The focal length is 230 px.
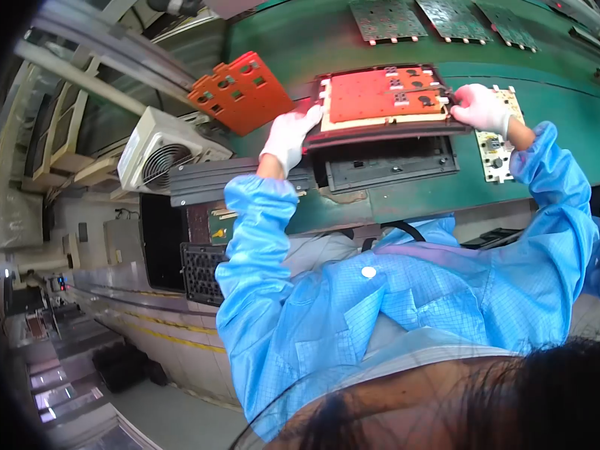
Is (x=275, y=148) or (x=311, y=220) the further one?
(x=311, y=220)

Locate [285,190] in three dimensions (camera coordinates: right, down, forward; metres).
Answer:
(-0.022, -0.052, 0.350)

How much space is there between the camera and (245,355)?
229mm

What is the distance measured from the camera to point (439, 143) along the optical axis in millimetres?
382

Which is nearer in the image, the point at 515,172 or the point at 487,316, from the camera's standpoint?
the point at 487,316

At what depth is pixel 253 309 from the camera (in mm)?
290

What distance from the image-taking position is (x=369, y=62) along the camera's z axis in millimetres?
411

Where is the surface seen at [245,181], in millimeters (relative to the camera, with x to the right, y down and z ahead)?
(-82, -64, 333)

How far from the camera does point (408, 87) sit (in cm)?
32.6

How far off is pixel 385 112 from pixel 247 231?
0.920 feet

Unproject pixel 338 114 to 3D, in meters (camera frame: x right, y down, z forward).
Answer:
(0.061, -0.184, 0.348)

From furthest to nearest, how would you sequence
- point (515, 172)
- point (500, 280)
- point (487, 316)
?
1. point (515, 172)
2. point (500, 280)
3. point (487, 316)

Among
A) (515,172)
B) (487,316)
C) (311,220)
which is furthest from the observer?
(311,220)

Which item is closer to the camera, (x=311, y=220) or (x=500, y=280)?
(x=500, y=280)

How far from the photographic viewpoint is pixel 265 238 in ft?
1.12

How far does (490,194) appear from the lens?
1.144 ft

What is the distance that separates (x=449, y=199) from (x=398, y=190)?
0.11 metres

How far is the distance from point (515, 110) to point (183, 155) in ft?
2.45

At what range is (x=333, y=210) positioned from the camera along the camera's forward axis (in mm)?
474

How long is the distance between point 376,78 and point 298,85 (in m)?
0.20

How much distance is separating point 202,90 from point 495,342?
1.846ft

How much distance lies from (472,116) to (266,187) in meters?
0.33

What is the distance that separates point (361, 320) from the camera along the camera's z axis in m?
0.22
